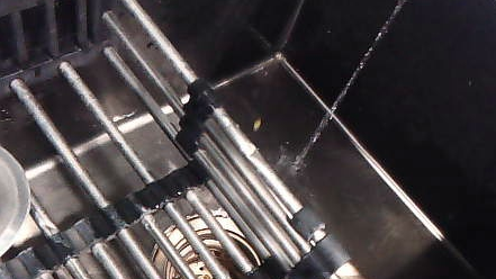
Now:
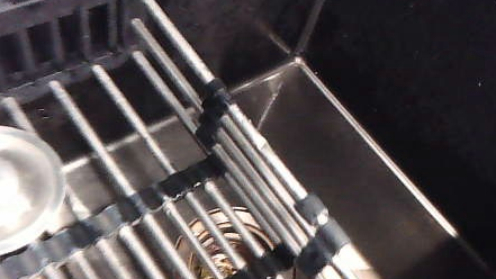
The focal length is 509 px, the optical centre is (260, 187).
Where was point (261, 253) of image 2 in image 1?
[249, 268]
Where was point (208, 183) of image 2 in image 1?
[190, 192]
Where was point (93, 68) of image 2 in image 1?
[60, 65]
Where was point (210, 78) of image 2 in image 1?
[193, 78]
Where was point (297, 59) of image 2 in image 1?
[278, 55]
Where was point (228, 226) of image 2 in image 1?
[208, 233]
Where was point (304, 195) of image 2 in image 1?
[298, 208]
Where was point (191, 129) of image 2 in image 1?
[171, 133]
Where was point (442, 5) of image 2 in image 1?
[432, 0]
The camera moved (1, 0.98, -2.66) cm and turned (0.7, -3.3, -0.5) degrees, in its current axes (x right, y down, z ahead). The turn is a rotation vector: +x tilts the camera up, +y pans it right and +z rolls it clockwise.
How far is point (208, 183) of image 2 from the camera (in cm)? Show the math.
Same point in image 1: (190, 192)
Lens distortion: small
Without the rotation = (190, 192) rotated by (-0.7, 3.3, 0.5) degrees = (220, 198)
Parallax in y = 198 − 183 = 15 px
Pixels from centre = 198 − 187 = 11 px
Depth = (focal length × move down − pixels from centre × move ahead) ÷ parallax = (509 × 0.98 − 11 × (-2.66)) ÷ 15 = (498.82 − (-29.26)) ÷ 15 = 528.08 ÷ 15 = 35.2 cm
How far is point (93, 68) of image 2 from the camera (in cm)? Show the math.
Same point in image 1: (60, 65)
Lens distortion: small
Without the rotation = (60, 65) rotated by (-0.7, 3.3, 0.5) degrees = (95, 72)
Parallax in y = 72 − 68 = 4 px, too small to triangulate
Estimated depth ≈ 36.9 cm
